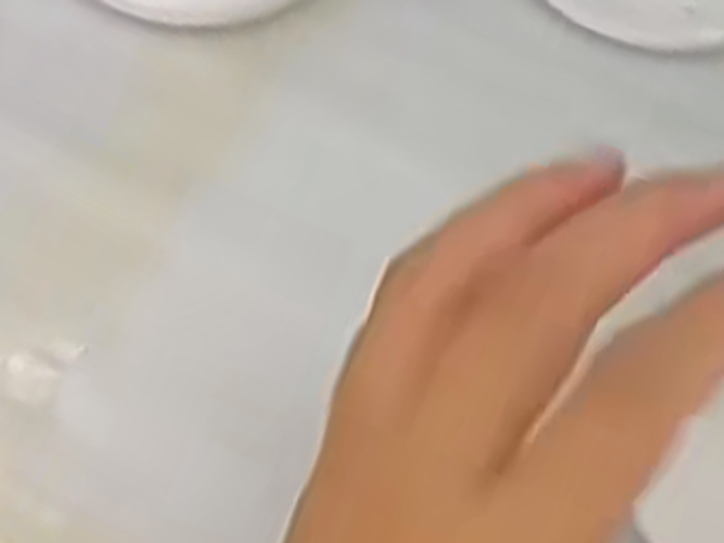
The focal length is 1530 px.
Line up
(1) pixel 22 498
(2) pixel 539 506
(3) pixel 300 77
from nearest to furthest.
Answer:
1. (2) pixel 539 506
2. (1) pixel 22 498
3. (3) pixel 300 77

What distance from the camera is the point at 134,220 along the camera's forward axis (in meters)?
0.460

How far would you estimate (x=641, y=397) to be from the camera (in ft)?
0.852

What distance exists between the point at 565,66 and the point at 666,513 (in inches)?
6.02

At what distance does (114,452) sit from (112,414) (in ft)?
0.035

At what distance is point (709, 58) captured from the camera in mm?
498

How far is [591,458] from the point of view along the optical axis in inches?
10.20

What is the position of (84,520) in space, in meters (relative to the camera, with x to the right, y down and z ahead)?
(-0.078, 0.069, 0.428)

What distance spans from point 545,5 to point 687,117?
59 mm

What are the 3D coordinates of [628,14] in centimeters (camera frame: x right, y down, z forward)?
(8.8, -8.5, 50.1)

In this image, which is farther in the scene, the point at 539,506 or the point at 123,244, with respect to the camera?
the point at 123,244

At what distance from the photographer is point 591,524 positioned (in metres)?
0.258

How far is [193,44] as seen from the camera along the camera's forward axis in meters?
0.478

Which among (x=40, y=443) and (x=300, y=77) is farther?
(x=300, y=77)

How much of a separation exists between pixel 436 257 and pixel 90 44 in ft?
0.752

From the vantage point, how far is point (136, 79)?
476 millimetres

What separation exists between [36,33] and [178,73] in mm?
52

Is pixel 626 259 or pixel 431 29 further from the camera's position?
pixel 431 29

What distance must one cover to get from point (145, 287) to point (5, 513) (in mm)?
77

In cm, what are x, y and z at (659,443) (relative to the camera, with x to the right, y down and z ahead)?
(5.0, 2.9, 25.9)

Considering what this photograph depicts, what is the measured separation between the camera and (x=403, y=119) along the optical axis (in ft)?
1.572

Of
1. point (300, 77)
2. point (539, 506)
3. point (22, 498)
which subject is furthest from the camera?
point (300, 77)

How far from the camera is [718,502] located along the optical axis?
41.7cm
